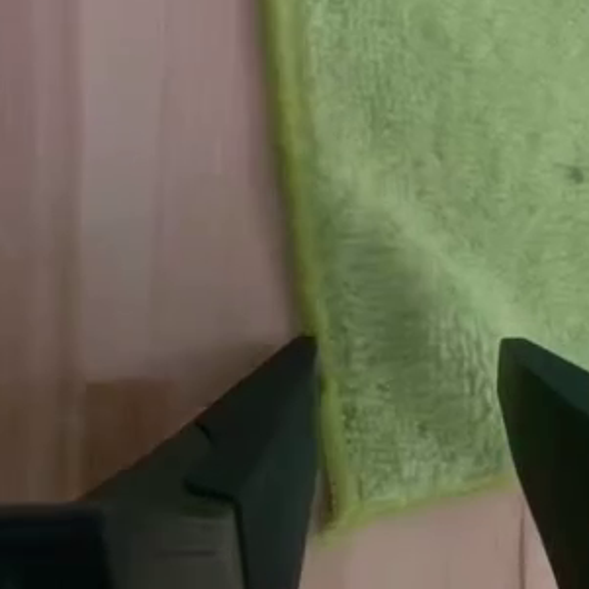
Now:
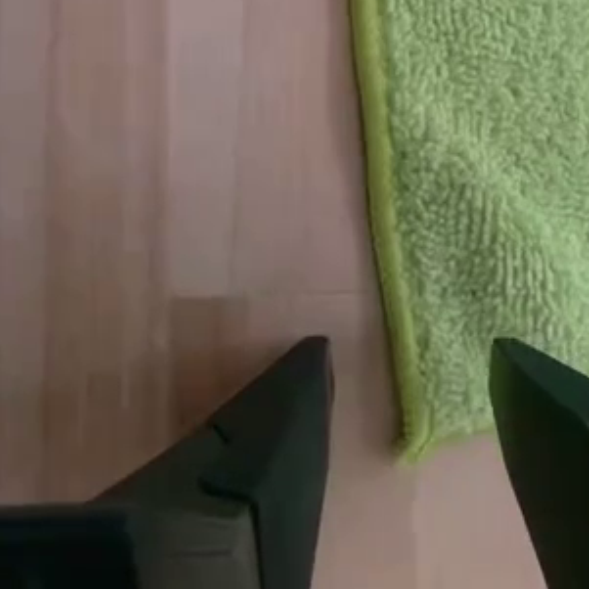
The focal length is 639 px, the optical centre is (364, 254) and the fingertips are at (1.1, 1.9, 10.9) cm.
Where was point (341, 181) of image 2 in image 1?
[267, 247]
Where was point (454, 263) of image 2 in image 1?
[383, 328]
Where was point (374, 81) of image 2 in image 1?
[296, 148]
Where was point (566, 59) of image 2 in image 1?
[489, 122]
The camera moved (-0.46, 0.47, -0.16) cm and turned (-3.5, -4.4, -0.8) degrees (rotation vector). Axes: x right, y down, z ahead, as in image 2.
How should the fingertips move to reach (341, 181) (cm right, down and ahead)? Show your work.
Same point in image 1: (267, 247)
Lens distortion: small
Corrected for the turn = (267, 247) rotated by (3.5, 4.4, 0.8) degrees = (317, 207)
Shift in y = 207 − 181 = 26 px
Pixels from centre = 207 − 254 = -47 px
Depth = (focal length × move down − pixels from centre × move ahead) / shift = (639 × 0.47 − (-47) × (-0.16)) / 26 = (300.33 − 7.52) / 26 = 292.81 / 26 = 11.3 cm
Right of the camera = (x − centre x) × depth / focal length = (341 − 364) × 11.3 / 639 = -0.4 cm
Down from the camera = (y − centre y) × depth / focal length = (181 − 254) × 11.3 / 639 = -1.3 cm
From the fingertips = (right, down, depth) − fingertips = (-0.4, -1.3, 11.3) − (1.1, 1.9, 10.9) = (-1.5, -3.2, 0.4) cm
Between the fingers? no
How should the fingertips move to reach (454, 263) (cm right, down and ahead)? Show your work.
Same point in image 1: (383, 328)
Lens distortion: small
Corrected for the turn = (383, 328) rotated by (3.5, 4.4, 0.8) degrees = (431, 290)
Shift in y = 290 − 263 = 27 px
Pixels from centre = 290 − 254 = 36 px
Depth = (focal length × move down − pixels from centre × move ahead) / shift = (639 × 0.47 − 36 × (-0.16)) / 27 = (300.33 − (-5.76)) / 27 = 306.09 / 27 = 11.3 cm
Right of the camera = (x − centre x) × depth / focal length = (454 − 364) × 11.3 / 639 = 1.6 cm
Down from the camera = (y − centre y) × depth / focal length = (263 − 254) × 11.3 / 639 = 0.2 cm
From the fingertips = (right, down, depth) − fingertips = (1.6, 0.2, 11.3) − (1.1, 1.9, 10.9) = (0.5, -1.7, 0.4) cm
Between the fingers? maybe
